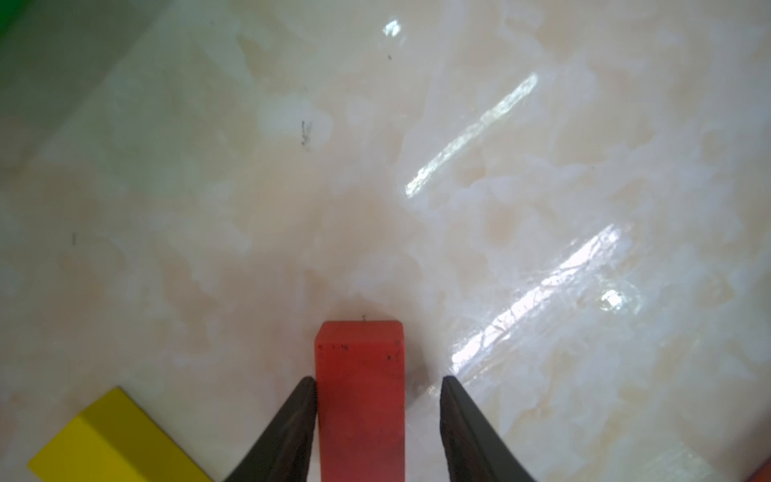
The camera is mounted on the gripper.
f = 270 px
(1) wrist camera: gripper needs up or down to point at the red block at (x=360, y=348)?
Solution: Up, in its own frame.
(2) What planar move lines the claw up with the yellow block at (x=111, y=446), no forward motion?
Solution: About 9.5 centimetres left and 1.6 centimetres down.
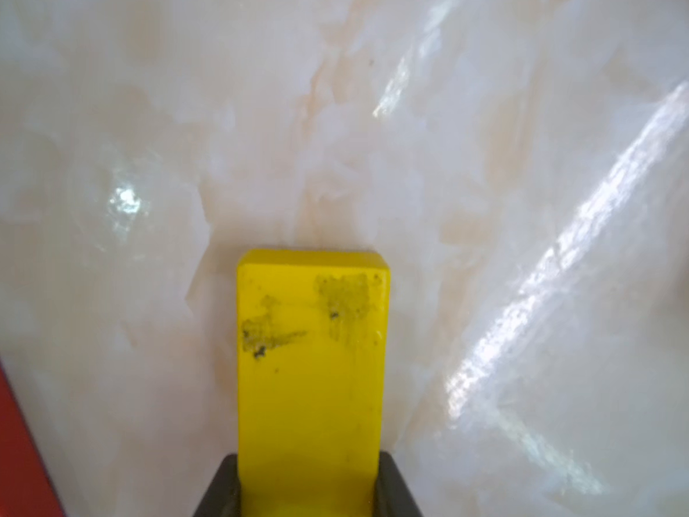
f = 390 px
(3) wrist camera: gripper needs up or down to point at the slanted yellow block at (x=314, y=297)?
Solution: Up, in its own frame.
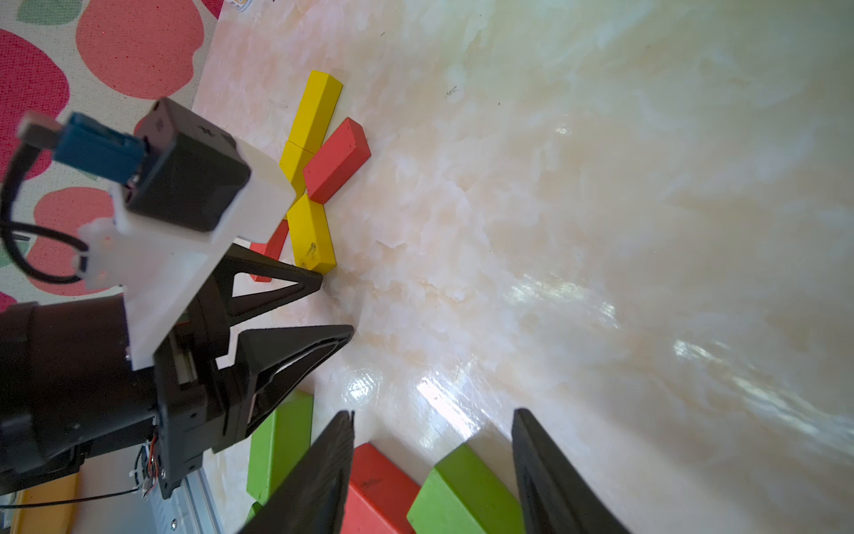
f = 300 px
(4) wrist camera: gripper needs up or down to point at the slanted yellow block at (x=298, y=156)?
Solution: Up, in its own frame.
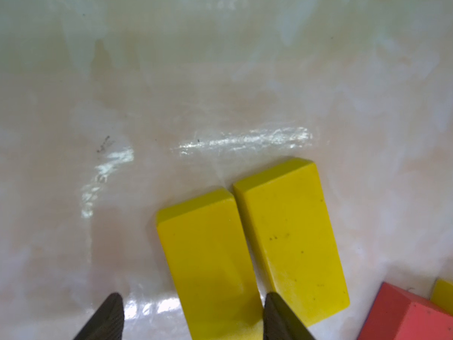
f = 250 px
(5) wrist camera: gripper needs up or down to point at the yellow block at (x=283, y=210)?
Solution: Up, in its own frame.
